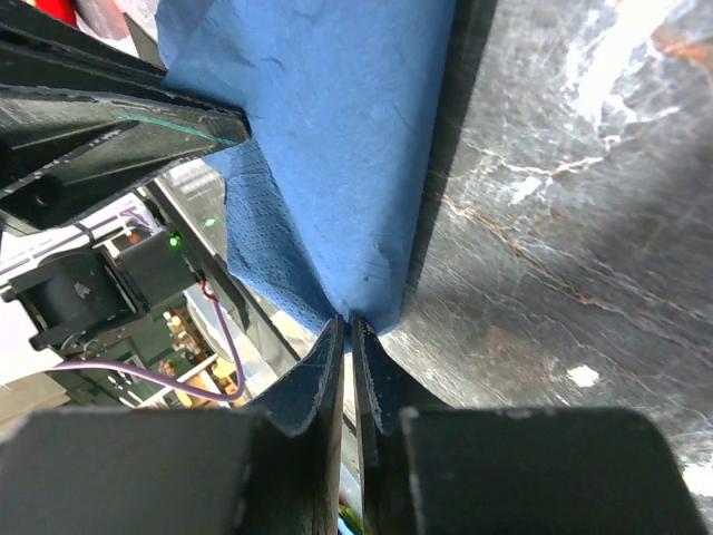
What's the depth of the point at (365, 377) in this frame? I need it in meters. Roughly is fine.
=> Roughly 0.10 m from the viewpoint.
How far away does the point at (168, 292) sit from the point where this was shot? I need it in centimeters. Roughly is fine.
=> I'd say 42 cm.
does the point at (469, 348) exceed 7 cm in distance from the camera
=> Yes
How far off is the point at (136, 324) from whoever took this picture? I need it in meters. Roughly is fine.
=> The depth is 0.40 m.
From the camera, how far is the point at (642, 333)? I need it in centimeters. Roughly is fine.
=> Close to 7 cm.
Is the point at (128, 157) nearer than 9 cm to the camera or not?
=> No
